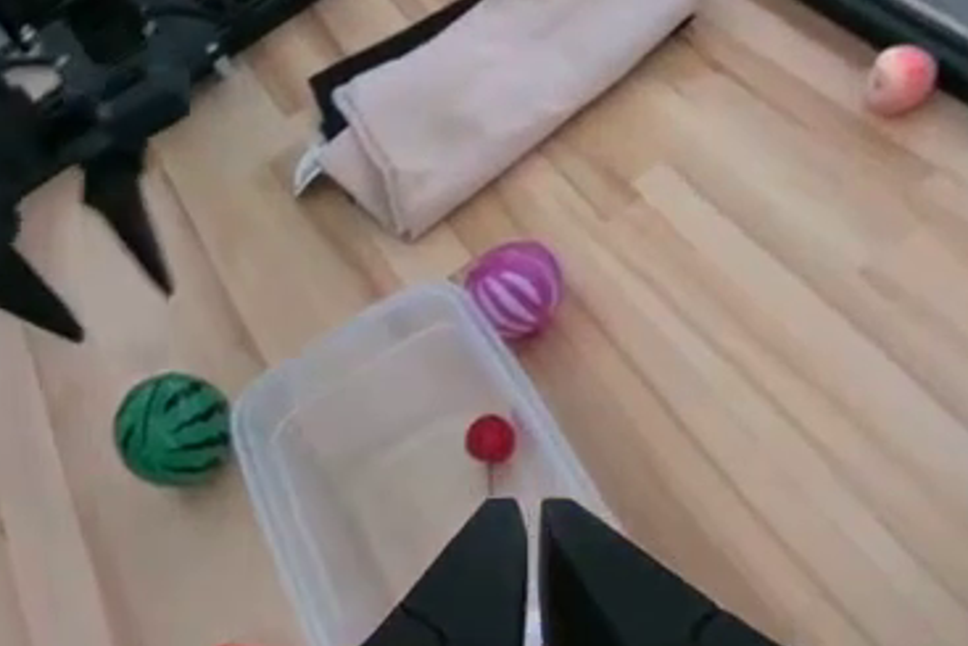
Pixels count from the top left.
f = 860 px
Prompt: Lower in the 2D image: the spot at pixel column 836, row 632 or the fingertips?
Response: The spot at pixel column 836, row 632

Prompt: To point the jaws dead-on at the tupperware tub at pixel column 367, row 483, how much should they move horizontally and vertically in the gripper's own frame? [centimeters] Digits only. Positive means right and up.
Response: [-6, -14]

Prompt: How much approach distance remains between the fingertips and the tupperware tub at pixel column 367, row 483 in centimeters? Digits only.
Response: 30

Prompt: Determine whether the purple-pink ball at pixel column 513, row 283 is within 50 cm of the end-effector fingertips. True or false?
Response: True

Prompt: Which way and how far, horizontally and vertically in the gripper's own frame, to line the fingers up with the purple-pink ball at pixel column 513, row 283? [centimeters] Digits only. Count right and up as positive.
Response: [1, -4]

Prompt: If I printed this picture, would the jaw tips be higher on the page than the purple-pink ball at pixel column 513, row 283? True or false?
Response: False

